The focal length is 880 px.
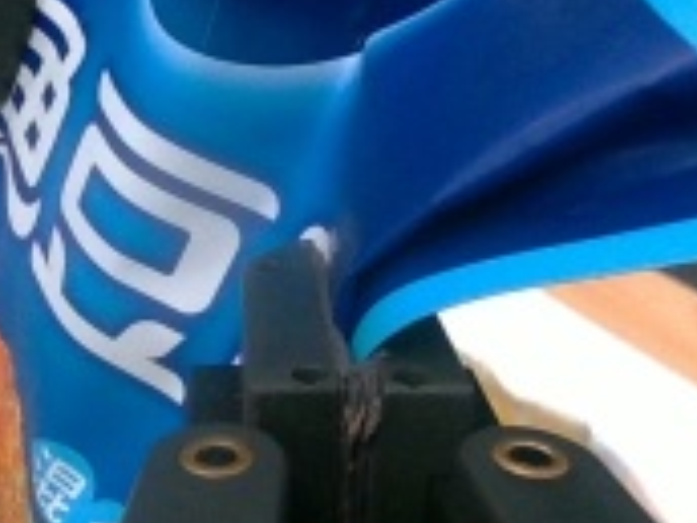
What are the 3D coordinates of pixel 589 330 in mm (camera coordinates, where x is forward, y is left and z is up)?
(427, -110, -32)

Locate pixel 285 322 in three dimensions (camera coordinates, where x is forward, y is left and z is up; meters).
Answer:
(0.088, 0.006, -0.006)

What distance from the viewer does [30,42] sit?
144mm

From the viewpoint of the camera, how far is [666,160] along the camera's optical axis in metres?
0.082

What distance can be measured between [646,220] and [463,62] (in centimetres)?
3.0

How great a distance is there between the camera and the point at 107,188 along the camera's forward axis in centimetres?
13.1

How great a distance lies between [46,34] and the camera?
14.1 centimetres

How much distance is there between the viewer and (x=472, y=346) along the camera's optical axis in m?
0.406

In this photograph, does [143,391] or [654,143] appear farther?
[143,391]

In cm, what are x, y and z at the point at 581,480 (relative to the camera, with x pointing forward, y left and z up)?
(7.1, -1.8, -1.7)

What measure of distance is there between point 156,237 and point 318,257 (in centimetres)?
3.4

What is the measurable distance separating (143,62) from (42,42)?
3.0 centimetres

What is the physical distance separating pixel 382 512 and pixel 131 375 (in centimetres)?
6.3

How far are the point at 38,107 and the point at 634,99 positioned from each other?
0.099 metres

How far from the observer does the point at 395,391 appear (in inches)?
3.21

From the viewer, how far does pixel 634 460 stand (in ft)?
1.221

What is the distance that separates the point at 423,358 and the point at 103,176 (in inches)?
2.61

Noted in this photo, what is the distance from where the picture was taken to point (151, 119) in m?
0.121

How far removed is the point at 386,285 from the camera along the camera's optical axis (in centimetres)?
9.1

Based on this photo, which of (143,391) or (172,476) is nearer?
(172,476)
